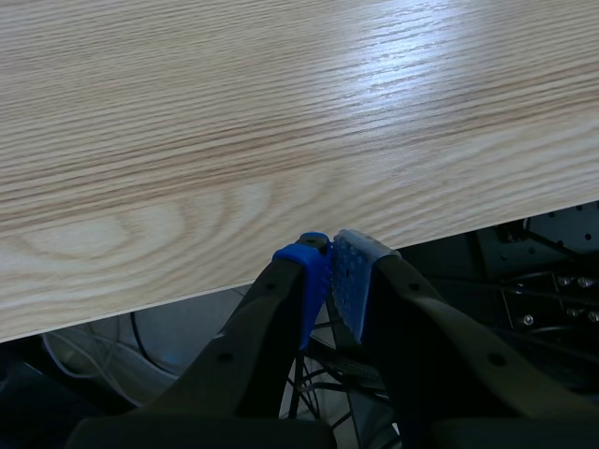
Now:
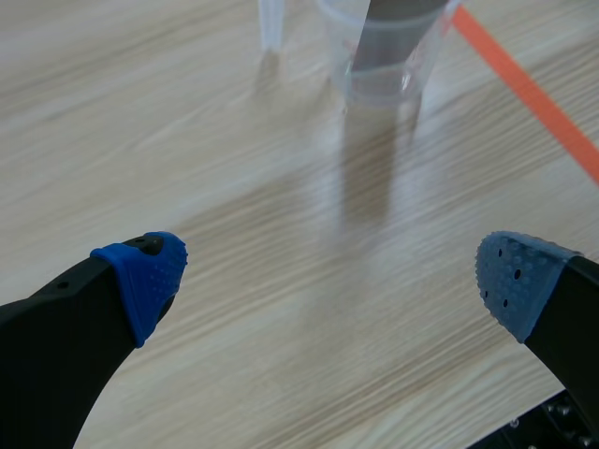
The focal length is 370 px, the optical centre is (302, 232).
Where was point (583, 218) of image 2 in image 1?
out of view
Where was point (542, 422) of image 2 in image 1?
[547, 295]
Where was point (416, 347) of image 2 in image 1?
[523, 66]
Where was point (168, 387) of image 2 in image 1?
[125, 29]
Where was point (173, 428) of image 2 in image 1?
[124, 88]
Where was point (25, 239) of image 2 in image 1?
out of view
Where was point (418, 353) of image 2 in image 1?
[524, 75]
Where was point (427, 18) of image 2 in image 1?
out of view
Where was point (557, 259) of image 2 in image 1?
on the gripper
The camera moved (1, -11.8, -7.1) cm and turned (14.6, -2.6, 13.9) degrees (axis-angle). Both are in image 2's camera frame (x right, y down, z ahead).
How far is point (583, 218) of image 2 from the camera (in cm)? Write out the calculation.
Same point in image 1: out of view, so can't triangulate
Estimated depth ~ 24.6 cm
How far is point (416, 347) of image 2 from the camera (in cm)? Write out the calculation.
Same point in image 1: (523, 66)
Lens distortion: small
Corrected for the turn = (523, 66) rotated by (-14.6, 2.6, -13.9) degrees = (492, 121)
Disparity in y = 121 - 347 = -226 px
Pixels from centre = 121 - 232 = -111 px
Depth = (focal length * move down - pixels from centre * move ahead) / disparity = (370 * (-11.8) - (-111) * (-7.1)) / (-226) = (-4366 - 788.1) / (-226) = -5154.1 / (-226) = 22.8 cm
